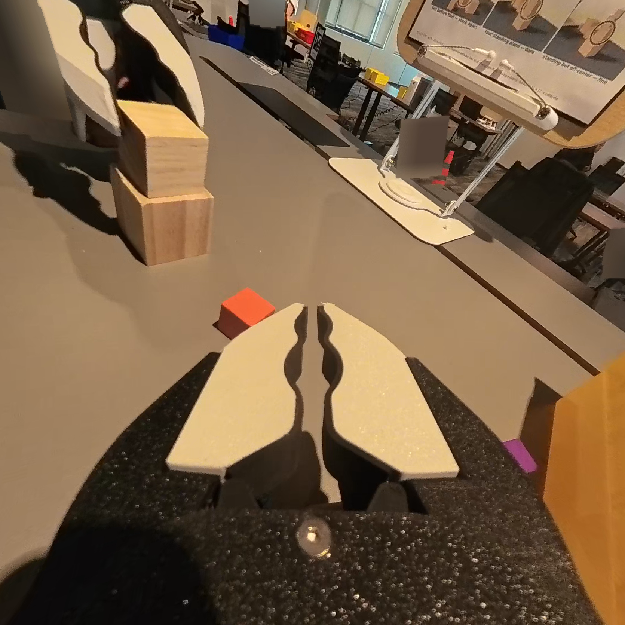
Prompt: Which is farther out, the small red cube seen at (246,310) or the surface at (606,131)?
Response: The more distant is the surface at (606,131).

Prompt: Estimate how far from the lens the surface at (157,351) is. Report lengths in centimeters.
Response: 18.2 cm, roughly.

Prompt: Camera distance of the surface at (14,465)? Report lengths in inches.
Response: That's 4.9 in.

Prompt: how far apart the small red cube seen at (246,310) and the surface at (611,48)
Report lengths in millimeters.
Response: Straight line: 476 mm.

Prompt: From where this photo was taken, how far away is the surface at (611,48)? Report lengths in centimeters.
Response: About 33.3 cm from the camera.

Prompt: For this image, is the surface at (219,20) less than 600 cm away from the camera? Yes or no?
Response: Yes

